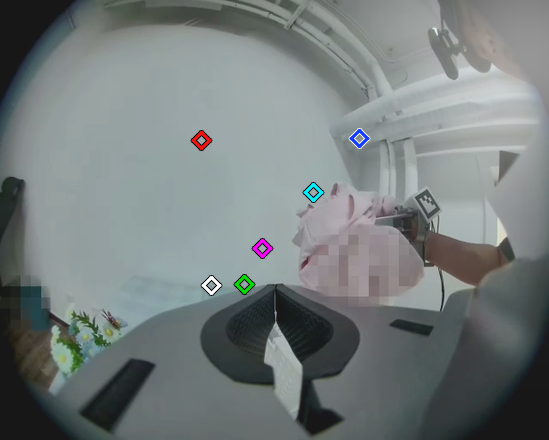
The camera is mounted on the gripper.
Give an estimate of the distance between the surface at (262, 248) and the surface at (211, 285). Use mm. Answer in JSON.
{"value_mm": 344}
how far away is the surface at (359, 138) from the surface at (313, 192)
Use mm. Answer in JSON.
{"value_mm": 679}
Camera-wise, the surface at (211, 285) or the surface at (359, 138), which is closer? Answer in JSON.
{"value": "surface at (211, 285)"}
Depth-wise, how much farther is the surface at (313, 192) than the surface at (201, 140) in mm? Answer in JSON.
{"value_mm": 325}
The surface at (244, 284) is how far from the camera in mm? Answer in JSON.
{"value_mm": 680}
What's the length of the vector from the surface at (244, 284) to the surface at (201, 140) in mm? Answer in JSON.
{"value_mm": 795}
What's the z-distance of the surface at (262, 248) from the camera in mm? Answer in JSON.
{"value_mm": 722}
